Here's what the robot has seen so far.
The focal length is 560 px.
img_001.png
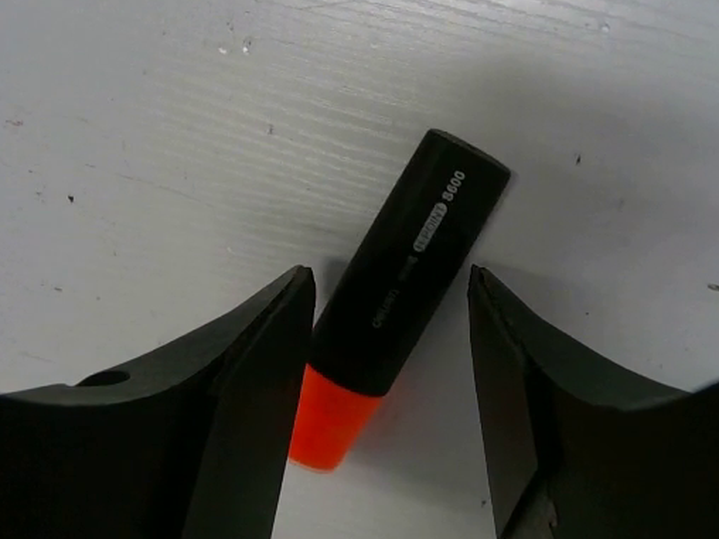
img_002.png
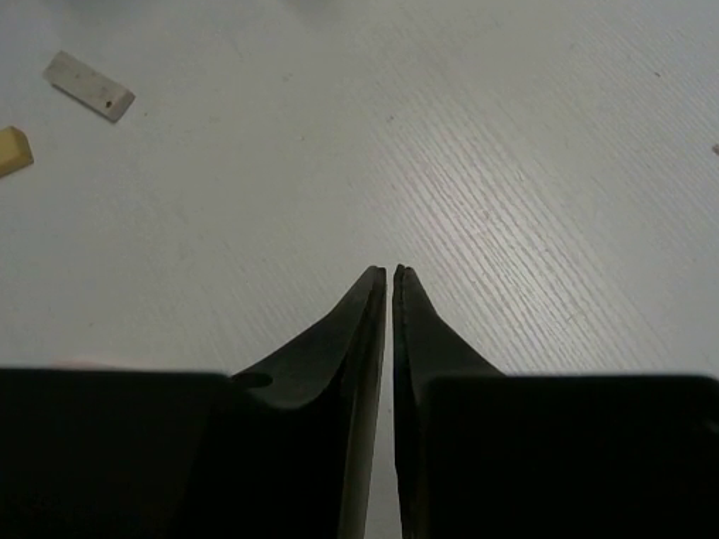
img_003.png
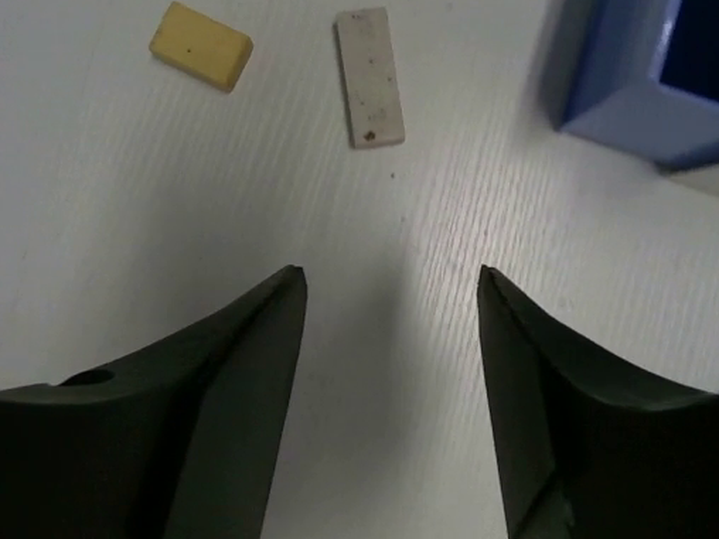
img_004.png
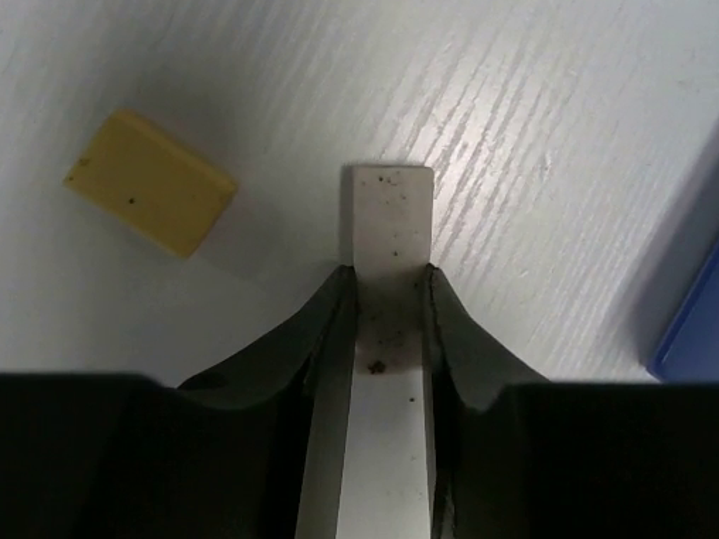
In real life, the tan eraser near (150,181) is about 3.2 centimeters long.
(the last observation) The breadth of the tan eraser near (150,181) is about 2.3 centimeters.
